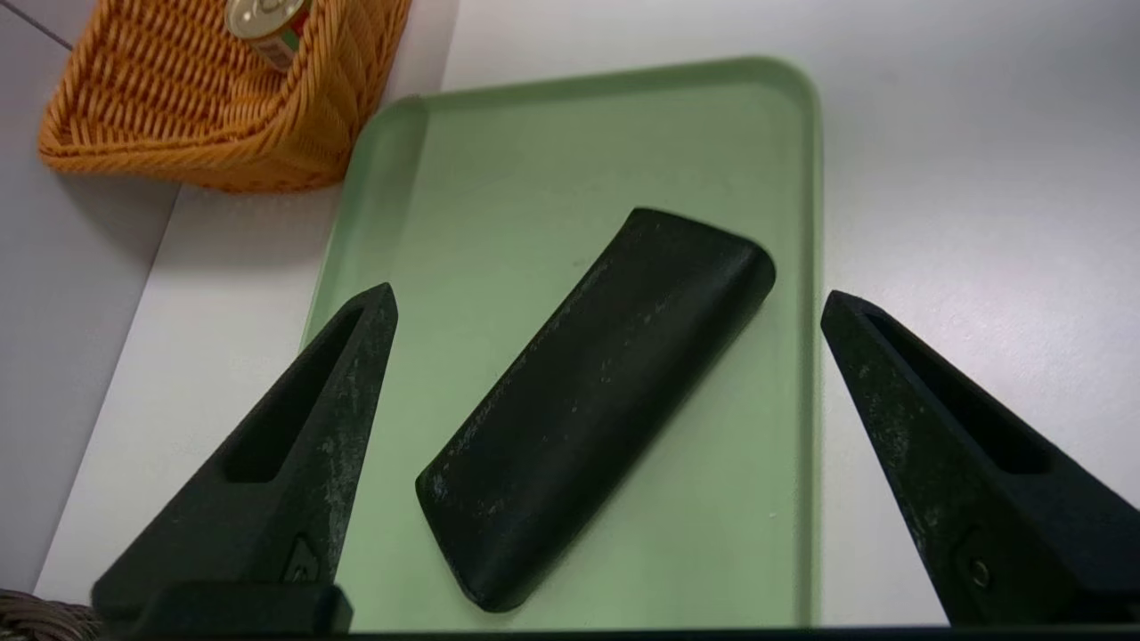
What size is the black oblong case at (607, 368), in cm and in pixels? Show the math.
Actual size ≈ 17.4 cm
Endpoints: (449, 565), (720, 229)
Size in pixels = √((720 − 449)² + (565 − 229)²) = 432 px
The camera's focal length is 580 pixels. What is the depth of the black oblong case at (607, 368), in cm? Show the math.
Distance from the camera = focal length × actual size ÷ size in pixels = 580 × 17.4 ÷ 432 = 23.4 cm
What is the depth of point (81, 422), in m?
0.367
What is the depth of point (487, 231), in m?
0.320
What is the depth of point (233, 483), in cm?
7.3
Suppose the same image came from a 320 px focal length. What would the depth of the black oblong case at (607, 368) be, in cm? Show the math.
Distance from the camera = focal length × actual size ÷ size in pixels = 320 × 17.4 ÷ 432 = 12.9 cm
